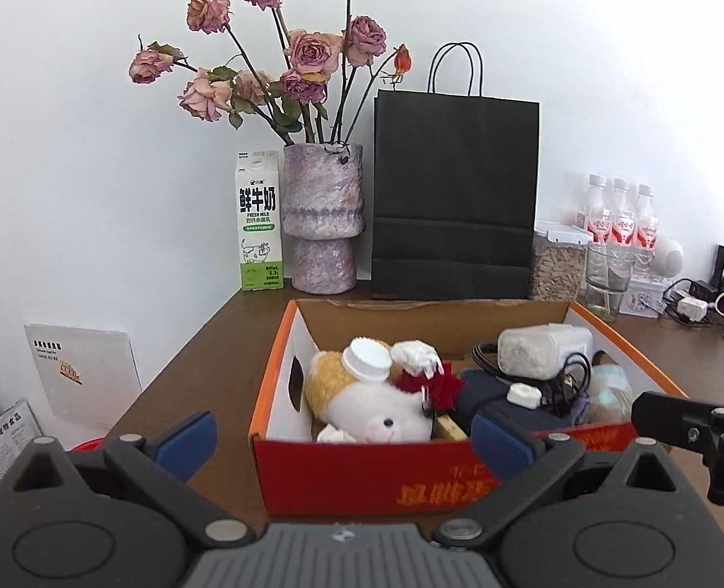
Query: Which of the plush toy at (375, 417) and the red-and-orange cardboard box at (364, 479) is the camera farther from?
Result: the plush toy
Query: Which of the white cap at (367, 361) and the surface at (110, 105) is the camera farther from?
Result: the surface at (110, 105)
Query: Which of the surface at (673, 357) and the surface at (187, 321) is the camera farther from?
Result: the surface at (187, 321)
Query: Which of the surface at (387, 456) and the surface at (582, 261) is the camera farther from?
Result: the surface at (582, 261)
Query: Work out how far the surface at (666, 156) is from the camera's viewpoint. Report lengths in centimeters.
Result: approximately 61.2 cm
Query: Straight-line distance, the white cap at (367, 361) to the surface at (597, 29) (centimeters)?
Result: approximately 76.9 cm
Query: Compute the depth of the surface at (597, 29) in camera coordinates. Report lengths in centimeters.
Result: approximately 54.8 cm
